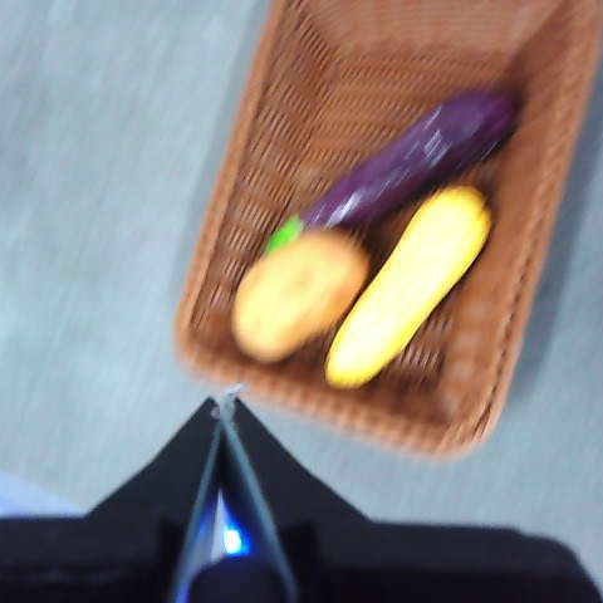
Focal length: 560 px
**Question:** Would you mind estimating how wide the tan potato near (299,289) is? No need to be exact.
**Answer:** About 6 centimetres across.

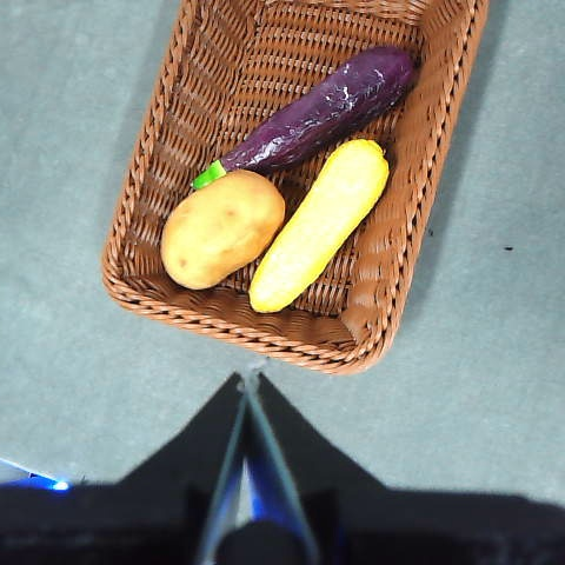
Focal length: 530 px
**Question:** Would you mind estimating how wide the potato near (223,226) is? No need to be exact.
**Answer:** About 6 centimetres across.

